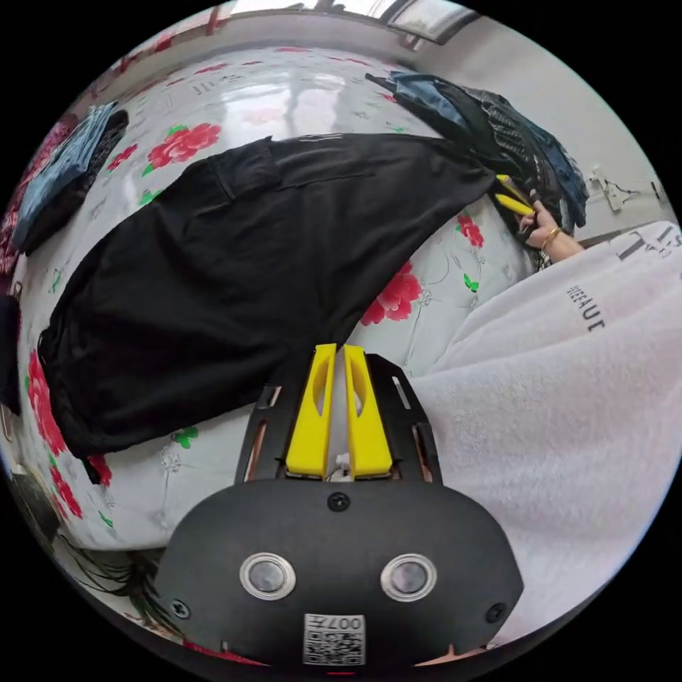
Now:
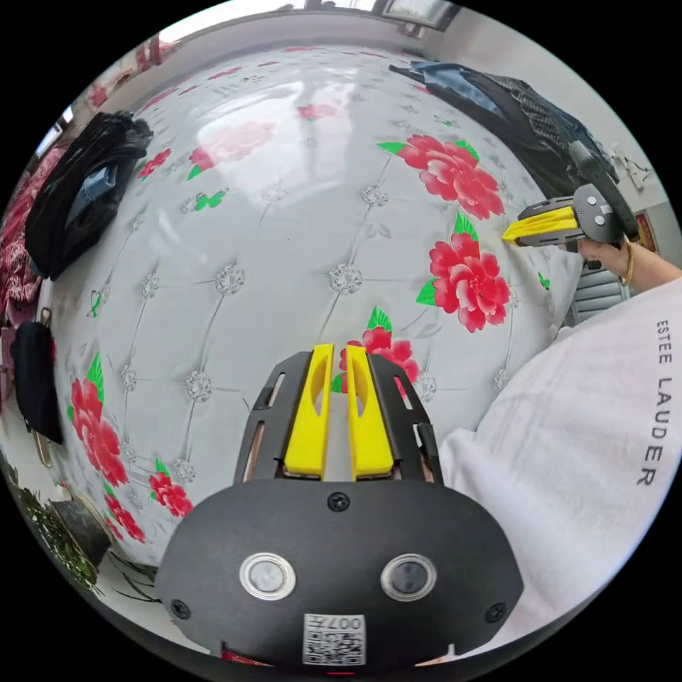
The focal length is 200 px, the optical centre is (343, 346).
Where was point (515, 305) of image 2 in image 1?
[427, 304]
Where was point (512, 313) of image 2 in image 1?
[422, 312]
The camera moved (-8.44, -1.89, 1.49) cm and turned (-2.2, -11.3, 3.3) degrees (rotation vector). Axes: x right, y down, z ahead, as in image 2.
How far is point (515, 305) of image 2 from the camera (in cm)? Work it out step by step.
Match in image 1: (427, 304)
Lens distortion: too large to triangulate
Estimated depth ≈ 22.6 cm
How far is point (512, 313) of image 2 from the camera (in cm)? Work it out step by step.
Match in image 1: (422, 312)
Lens distortion: too large to triangulate
Estimated depth ≈ 22.4 cm
